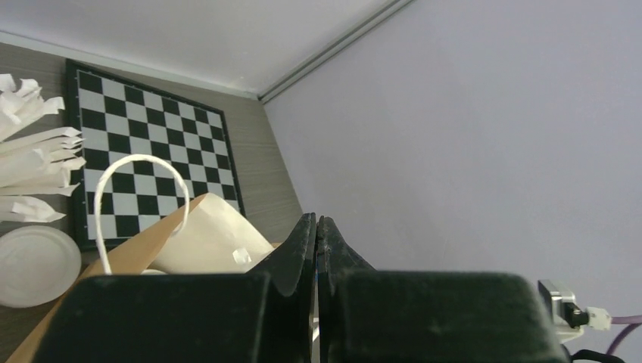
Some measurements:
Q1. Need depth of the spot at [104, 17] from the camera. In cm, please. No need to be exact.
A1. 54 cm from the camera.

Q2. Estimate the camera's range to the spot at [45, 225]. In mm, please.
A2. That's 426 mm.

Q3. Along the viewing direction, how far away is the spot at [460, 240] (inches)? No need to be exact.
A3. Roughly 30 in.

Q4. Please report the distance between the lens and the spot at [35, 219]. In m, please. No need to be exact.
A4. That's 0.24 m.

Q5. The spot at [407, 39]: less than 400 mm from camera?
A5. No.

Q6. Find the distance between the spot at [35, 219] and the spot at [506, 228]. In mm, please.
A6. It comes to 777 mm.

